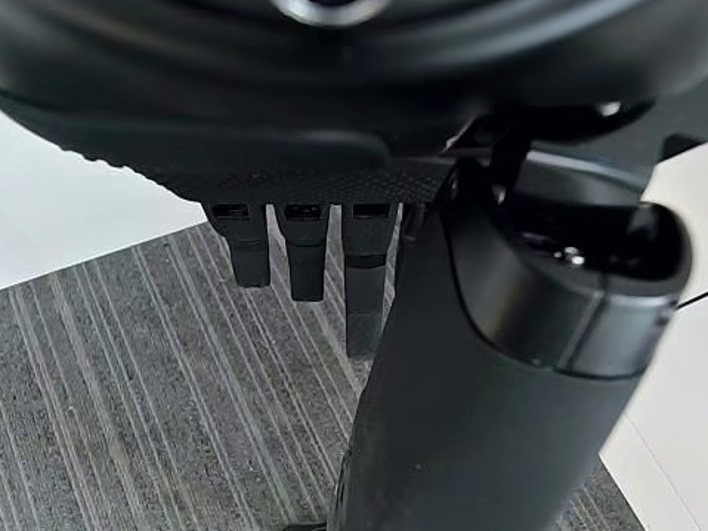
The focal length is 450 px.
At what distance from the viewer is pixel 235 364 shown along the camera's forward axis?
1.977 feet

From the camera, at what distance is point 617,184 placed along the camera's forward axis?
0.066m

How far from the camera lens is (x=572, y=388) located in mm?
64

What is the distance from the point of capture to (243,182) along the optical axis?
0.290ft

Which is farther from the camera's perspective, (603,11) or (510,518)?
(510,518)

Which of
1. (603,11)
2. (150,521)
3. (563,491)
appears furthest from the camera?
(150,521)

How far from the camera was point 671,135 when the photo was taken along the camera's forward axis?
7.0 centimetres

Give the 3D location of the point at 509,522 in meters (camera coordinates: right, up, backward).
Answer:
(0.028, -0.047, -0.080)

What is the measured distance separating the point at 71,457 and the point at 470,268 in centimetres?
65.2

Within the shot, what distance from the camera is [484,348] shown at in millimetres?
65

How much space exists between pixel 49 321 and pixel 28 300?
45 millimetres

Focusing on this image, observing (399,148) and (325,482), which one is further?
(325,482)

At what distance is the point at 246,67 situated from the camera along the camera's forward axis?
0.055 meters

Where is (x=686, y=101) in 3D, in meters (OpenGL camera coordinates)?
(0.050, 0.024, -0.069)

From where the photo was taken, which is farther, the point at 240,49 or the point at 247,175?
the point at 247,175

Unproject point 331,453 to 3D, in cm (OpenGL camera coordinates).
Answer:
(-2.9, -24.3, -56.5)

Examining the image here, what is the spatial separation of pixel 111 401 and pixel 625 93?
651 millimetres

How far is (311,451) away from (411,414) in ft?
1.759

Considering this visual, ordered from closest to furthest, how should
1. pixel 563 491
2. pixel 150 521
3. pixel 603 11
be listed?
pixel 603 11 < pixel 563 491 < pixel 150 521

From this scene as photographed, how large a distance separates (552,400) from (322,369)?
562 mm

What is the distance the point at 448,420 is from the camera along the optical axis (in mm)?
73

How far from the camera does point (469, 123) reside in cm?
6.2

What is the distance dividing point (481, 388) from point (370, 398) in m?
0.027
